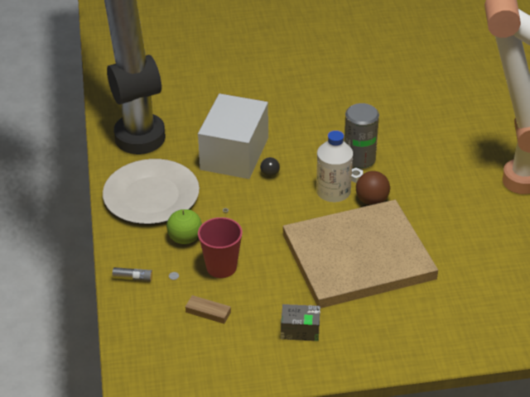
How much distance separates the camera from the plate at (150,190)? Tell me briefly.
From the viewpoint of this photo, the plate at (150,190) is 2.26 meters away.
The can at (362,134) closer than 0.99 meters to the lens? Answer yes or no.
no
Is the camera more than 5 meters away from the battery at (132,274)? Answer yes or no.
no
